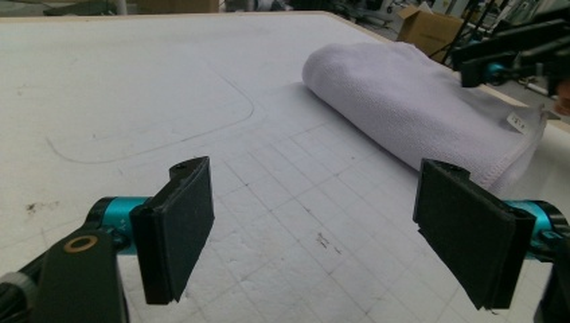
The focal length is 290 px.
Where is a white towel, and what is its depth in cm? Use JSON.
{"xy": [430, 119], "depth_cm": 21.4}
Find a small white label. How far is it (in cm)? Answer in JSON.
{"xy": [523, 131], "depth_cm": 22.0}
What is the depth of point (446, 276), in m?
0.16
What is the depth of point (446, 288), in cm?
15.4
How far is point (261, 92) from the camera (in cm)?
27.3
